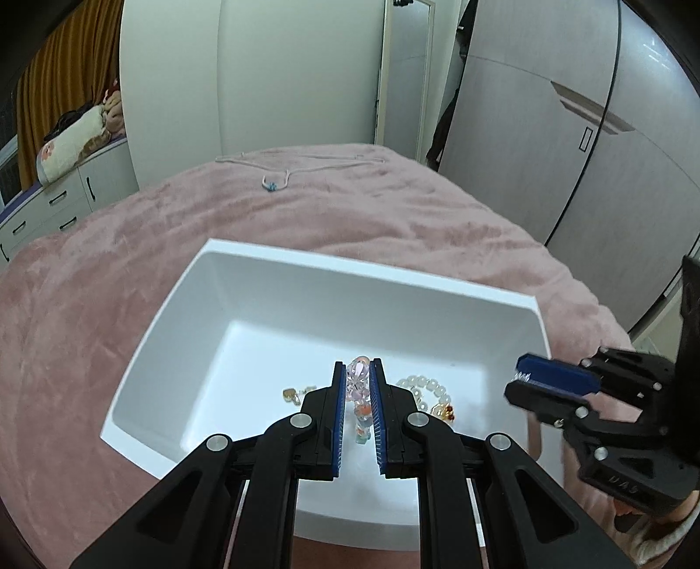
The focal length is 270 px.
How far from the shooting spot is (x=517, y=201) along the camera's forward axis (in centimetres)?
127.6

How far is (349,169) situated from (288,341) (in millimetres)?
407

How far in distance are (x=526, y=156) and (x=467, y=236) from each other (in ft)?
4.162

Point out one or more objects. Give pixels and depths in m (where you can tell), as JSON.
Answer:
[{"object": "pink blanket", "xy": [86, 306]}, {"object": "white box", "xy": [271, 306], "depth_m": 0.238}, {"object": "thin necklace", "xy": [273, 185]}, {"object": "small gold charm", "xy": [290, 394], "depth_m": 0.226}]

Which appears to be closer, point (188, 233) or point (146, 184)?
point (188, 233)

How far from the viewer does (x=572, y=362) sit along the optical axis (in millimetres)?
238

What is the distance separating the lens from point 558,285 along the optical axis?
1.046ft

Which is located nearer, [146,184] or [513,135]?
[146,184]

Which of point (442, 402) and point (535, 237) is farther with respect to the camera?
point (535, 237)

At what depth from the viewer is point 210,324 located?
0.225 metres

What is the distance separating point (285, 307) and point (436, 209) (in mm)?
322

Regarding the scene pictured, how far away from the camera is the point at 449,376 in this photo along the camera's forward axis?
0.816 ft

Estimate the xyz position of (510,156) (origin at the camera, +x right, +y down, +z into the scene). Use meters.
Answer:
(0.902, -0.830, 1.175)

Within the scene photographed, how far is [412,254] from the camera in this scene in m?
0.350

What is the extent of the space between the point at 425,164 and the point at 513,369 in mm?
1844

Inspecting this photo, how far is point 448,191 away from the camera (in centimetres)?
47.4

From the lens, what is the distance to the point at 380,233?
1.221 ft

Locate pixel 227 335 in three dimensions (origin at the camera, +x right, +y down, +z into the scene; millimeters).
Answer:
(-131, 35, 258)
